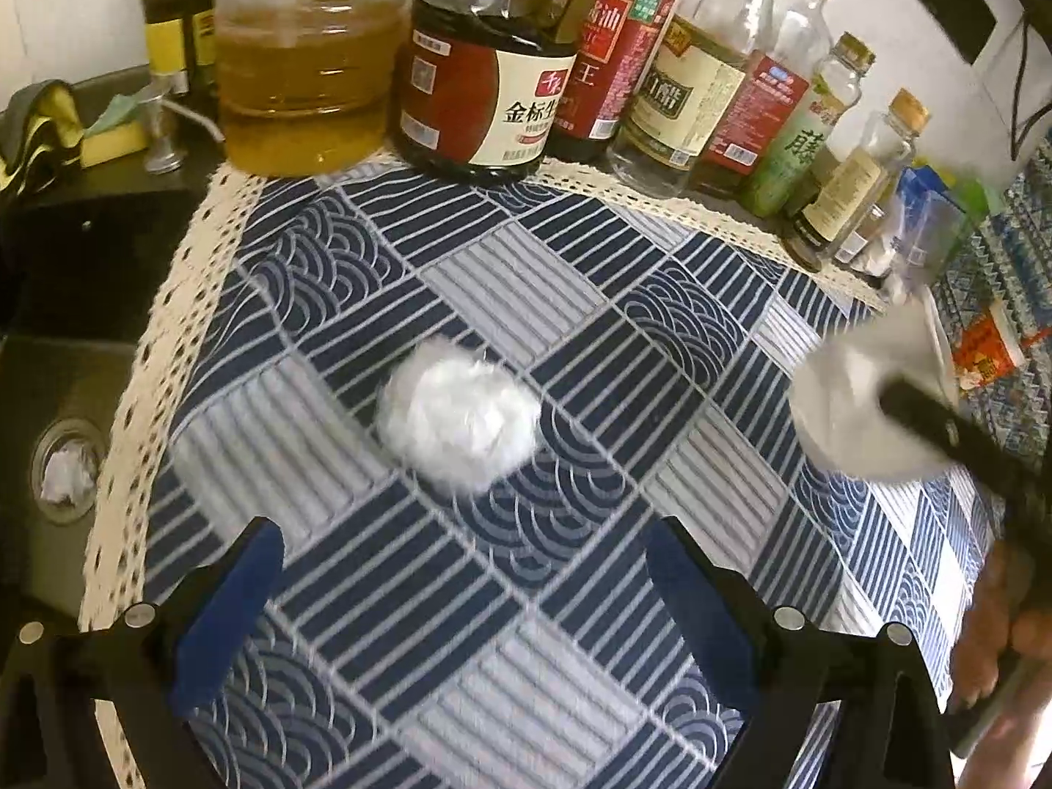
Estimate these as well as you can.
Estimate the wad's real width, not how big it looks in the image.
roughly 0.057 m
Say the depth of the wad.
roughly 0.148 m
